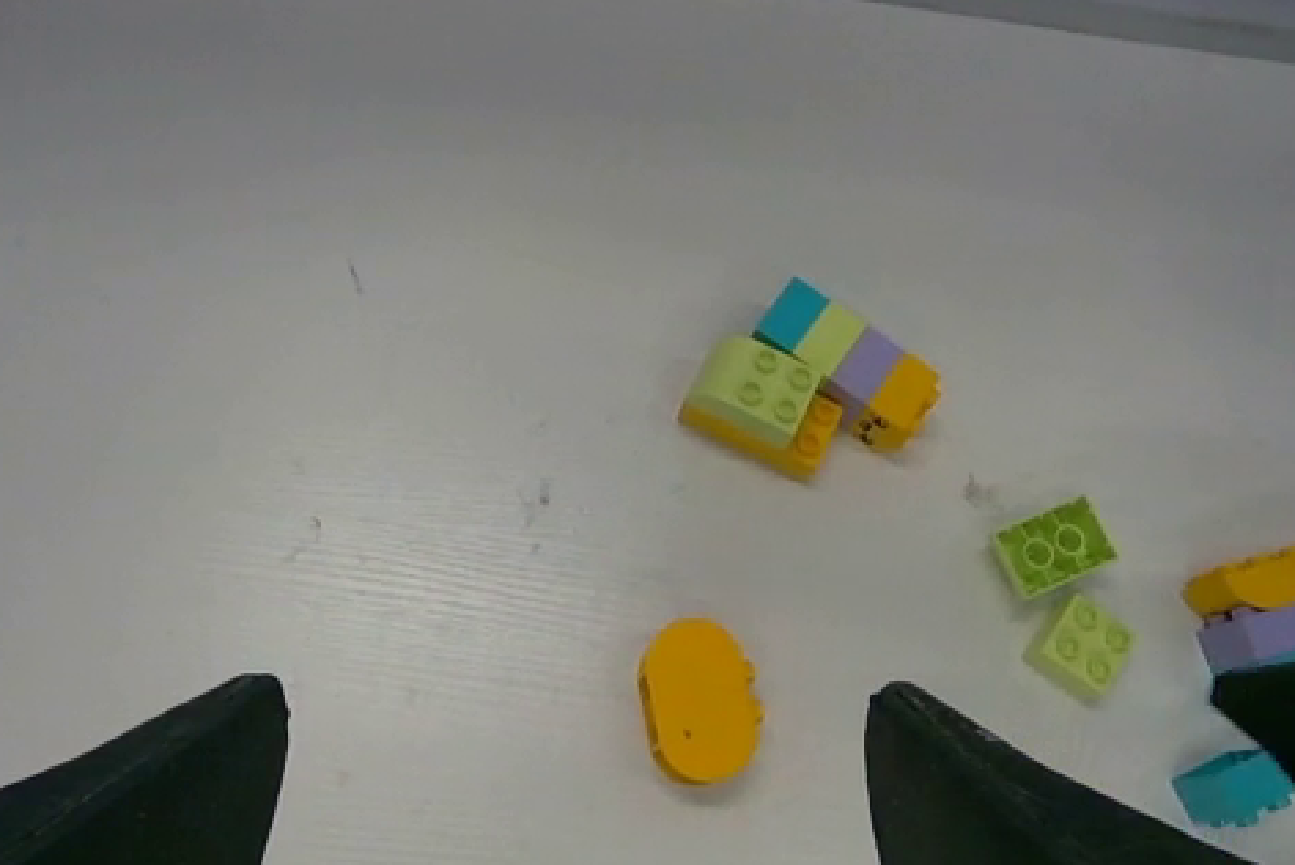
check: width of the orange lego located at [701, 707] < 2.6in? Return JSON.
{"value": true}
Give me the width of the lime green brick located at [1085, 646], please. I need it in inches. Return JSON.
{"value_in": 1.3}
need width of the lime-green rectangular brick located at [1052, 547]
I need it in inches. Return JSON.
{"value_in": 1.2}
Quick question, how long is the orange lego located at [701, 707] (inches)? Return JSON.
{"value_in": 2.5}
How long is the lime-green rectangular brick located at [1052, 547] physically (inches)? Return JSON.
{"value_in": 1.9}
